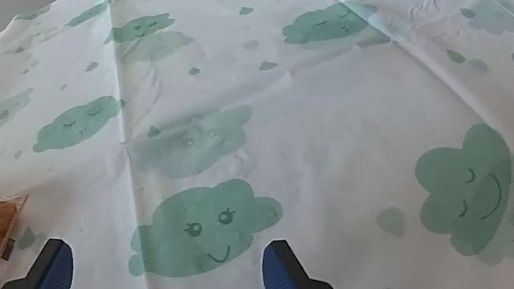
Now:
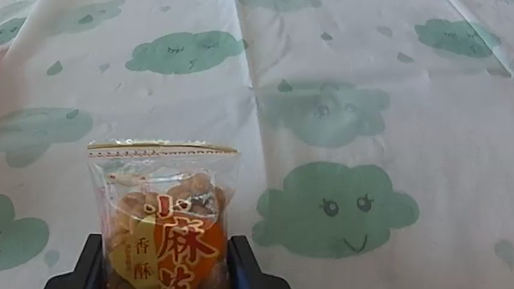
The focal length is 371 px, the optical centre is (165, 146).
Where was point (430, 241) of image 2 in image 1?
[297, 235]
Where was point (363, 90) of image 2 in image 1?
[226, 111]
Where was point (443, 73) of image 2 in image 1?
[310, 65]
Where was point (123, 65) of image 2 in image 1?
[31, 149]
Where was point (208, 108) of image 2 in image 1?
[93, 169]
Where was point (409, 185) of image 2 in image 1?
[271, 188]
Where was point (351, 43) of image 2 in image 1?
[217, 69]
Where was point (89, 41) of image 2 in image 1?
[7, 134]
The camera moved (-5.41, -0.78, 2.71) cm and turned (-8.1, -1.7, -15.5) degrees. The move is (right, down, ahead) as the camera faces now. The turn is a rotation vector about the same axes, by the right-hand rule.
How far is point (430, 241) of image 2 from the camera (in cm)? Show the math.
In image 1: (297, 235)
Lens distortion: too large to triangulate
Estimated depth ≈ 11.1 cm
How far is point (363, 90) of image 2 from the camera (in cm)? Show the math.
In image 1: (226, 111)
Lens distortion: too large to triangulate
Estimated depth ≈ 16.8 cm
